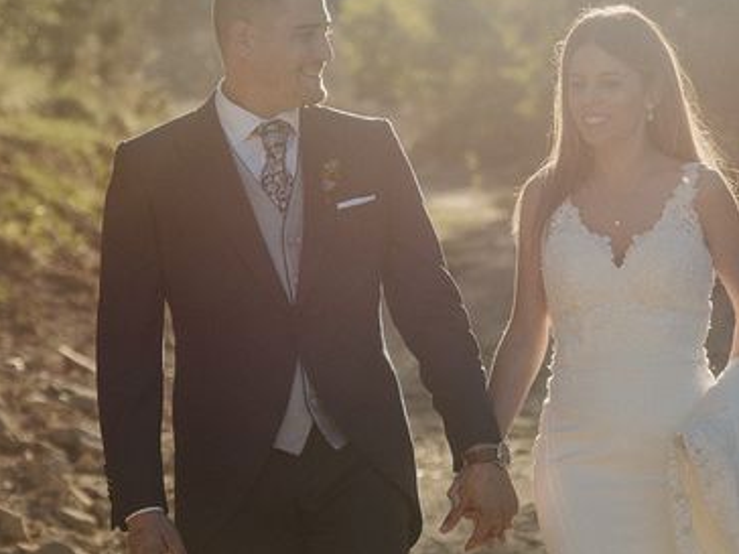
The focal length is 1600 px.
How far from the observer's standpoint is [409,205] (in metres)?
4.28

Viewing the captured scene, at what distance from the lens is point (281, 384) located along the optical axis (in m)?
3.97

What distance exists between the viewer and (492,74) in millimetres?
46283

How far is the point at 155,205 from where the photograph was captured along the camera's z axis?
4.20m

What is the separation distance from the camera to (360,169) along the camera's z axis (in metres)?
4.21

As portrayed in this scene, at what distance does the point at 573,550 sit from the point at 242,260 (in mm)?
1404

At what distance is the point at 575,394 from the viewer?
482 centimetres

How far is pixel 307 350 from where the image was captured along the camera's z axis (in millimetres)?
4012

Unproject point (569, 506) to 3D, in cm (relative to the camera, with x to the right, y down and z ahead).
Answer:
(59, 67, 473)

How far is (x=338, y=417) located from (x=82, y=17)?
136 ft

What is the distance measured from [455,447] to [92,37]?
37868 mm

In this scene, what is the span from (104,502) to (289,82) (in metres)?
6.58

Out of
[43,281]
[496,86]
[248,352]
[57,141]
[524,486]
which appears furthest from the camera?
[496,86]

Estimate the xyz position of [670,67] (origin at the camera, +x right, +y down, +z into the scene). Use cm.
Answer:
(92, -64, 484)

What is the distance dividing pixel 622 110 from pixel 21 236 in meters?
13.8

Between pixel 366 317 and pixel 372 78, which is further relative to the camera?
pixel 372 78

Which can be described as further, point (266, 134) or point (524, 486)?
point (524, 486)

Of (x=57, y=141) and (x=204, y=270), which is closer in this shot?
(x=204, y=270)

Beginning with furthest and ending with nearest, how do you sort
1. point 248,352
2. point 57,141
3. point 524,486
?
point 57,141
point 524,486
point 248,352

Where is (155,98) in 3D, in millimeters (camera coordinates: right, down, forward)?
(-5277, -4400, 39359)

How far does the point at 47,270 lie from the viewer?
17202 millimetres

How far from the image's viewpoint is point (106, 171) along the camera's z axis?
24411 millimetres

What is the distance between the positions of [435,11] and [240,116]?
153ft
